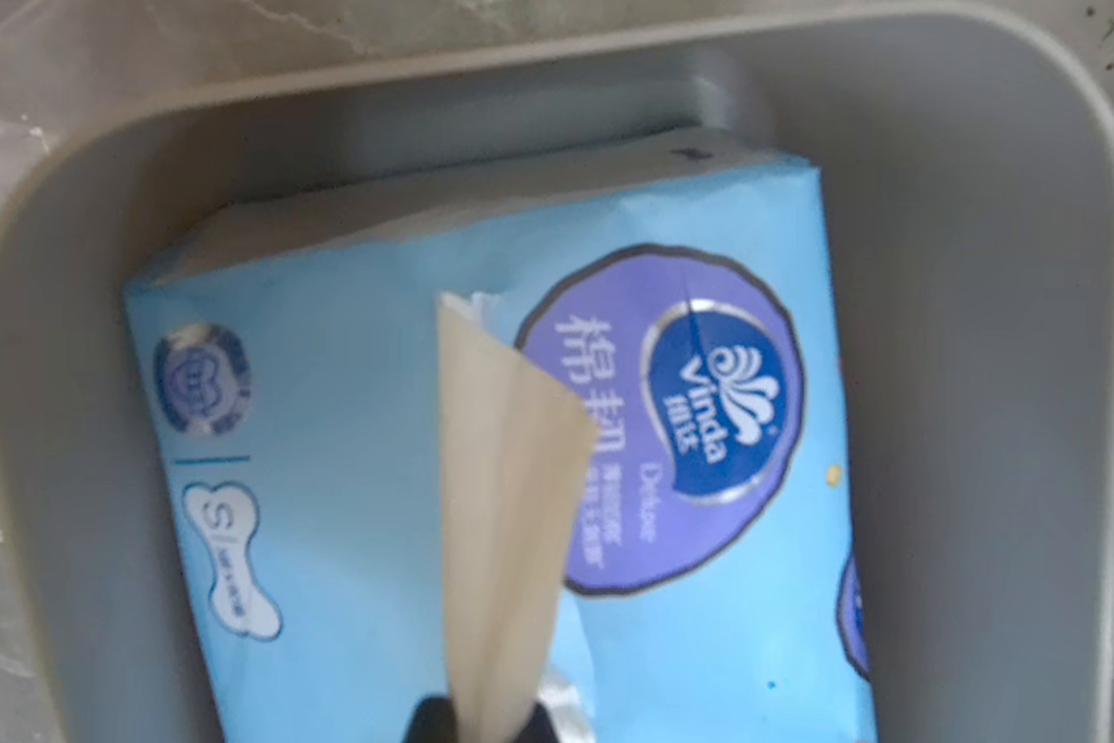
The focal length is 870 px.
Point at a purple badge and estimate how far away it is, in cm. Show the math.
Location: (663, 334)
Edges: (635, 246), (703, 562)
Size in pixels = √((703 − 635)² + (562 − 246)²) = 323 px
Physical size ≈ 4.3 cm
Depth = focal length × physical size / size in pixels = 870 × 4.3 / 323 = 11.6 cm
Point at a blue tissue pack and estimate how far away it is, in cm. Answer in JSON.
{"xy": [637, 258], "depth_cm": 11.5}
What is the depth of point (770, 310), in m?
0.118
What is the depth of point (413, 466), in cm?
11.6
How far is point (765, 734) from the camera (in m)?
0.130
